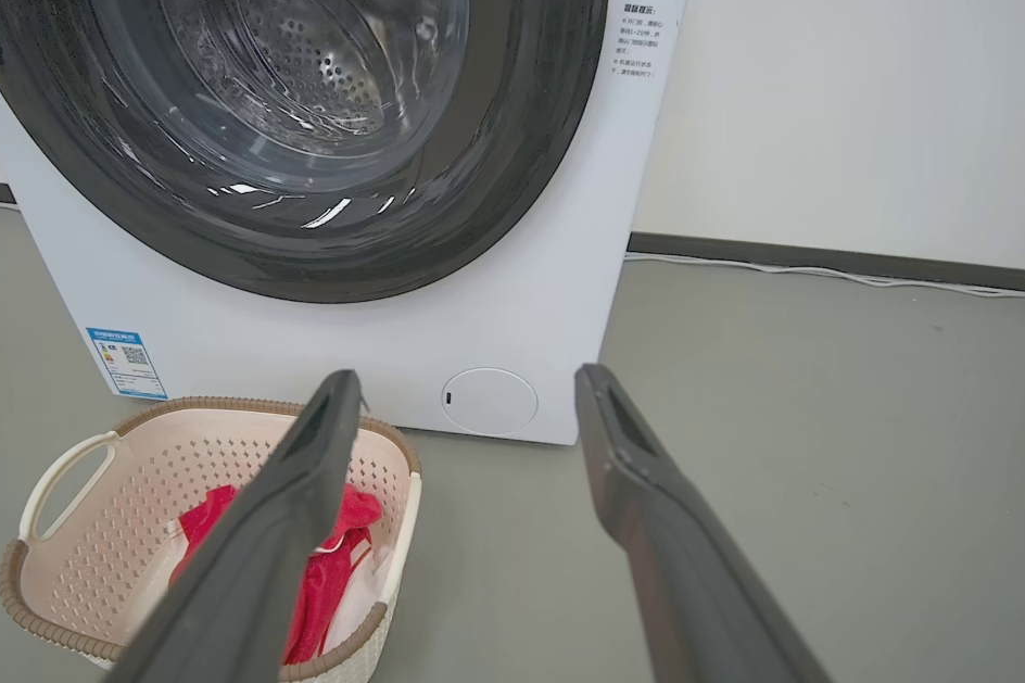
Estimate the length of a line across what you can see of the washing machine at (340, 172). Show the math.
Physical size ≈ 61.9 cm
Edges: (7, 172), (642, 172)
Size in pixels = 642 − 7 = 635 px
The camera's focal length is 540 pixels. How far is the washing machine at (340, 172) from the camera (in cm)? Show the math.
Depth = focal length × physical size ÷ size in pixels = 540 × 61.9 ÷ 635 = 52.6 cm
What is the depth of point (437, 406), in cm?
67.2
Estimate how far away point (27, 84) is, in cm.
44.6
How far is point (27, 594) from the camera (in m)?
0.398
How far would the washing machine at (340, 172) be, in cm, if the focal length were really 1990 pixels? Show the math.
Depth = focal length × physical size ÷ size in pixels = 1990 × 61.9 ÷ 635 = 194.0 cm
